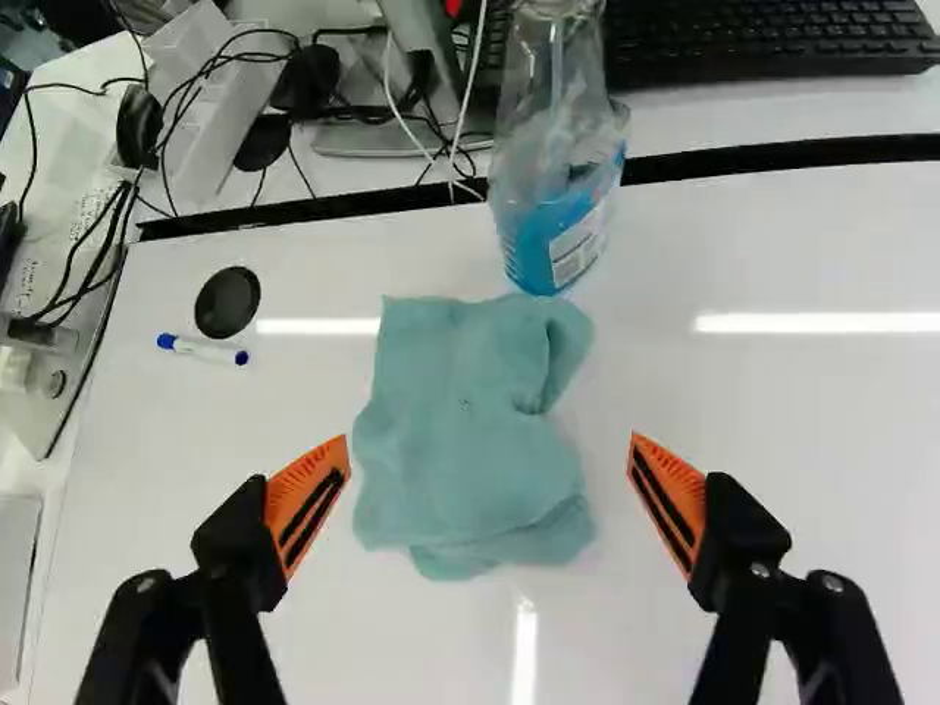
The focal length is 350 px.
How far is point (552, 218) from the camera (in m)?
0.228
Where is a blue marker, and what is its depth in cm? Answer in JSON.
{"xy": [207, 351], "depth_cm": 38.6}
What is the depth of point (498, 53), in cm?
36.1
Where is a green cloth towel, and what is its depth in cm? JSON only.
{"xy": [472, 485], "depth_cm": 25.3}
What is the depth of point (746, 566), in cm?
10.4
